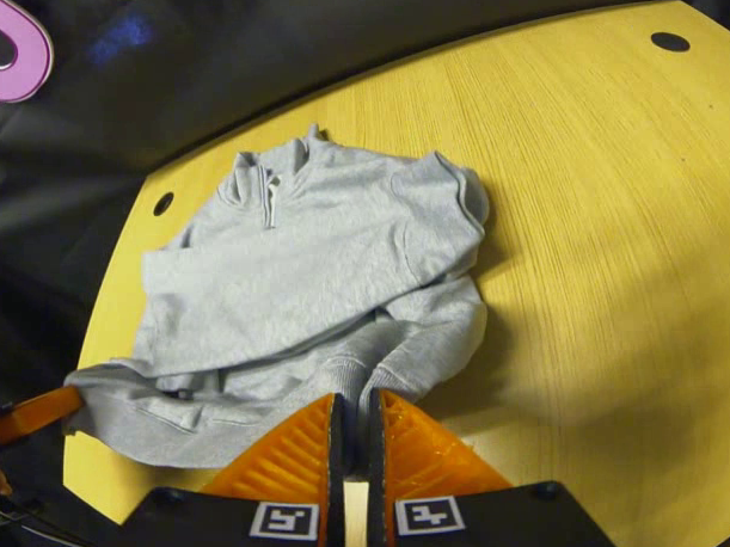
Question: For this image, determine the depth of the surface at 550,441. Answer in m. A rough figure will do.
Answer: 0.22

Question: How much deeper does the surface at 91,174 sit in the image than the surface at 337,412, in m? A rough figure will do.
Answer: 0.44

Question: Is the distance from the camera to the surface at 317,301 smaller than the distance from the camera to the surface at 442,294? Reply YES or NO.
Answer: NO

Question: How far away from the viewer does the surface at 385,143 sit, in m? A rough figure will do.
Answer: 0.43

Question: What's the distance from my viewpoint to the surface at 413,103, in m? A rough figure will do.
Answer: 0.44

Question: Using depth, how far is the surface at 385,143 from the surface at 442,294, in m? A rough figure will do.
Answer: 0.25

Question: need distance the surface at 91,174 to the surface at 550,441
Answer in m. A rough figure will do.
Answer: 0.80

